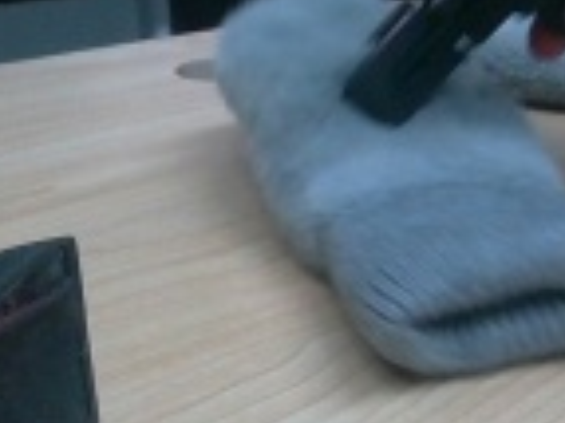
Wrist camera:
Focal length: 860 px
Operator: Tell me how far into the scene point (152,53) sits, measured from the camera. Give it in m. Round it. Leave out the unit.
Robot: 0.55
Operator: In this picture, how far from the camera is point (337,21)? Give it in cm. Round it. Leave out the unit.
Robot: 33
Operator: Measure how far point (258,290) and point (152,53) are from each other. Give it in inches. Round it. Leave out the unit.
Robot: 12
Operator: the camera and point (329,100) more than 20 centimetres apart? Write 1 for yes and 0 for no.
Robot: 1
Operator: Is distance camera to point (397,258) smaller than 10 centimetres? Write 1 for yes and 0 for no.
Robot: 0
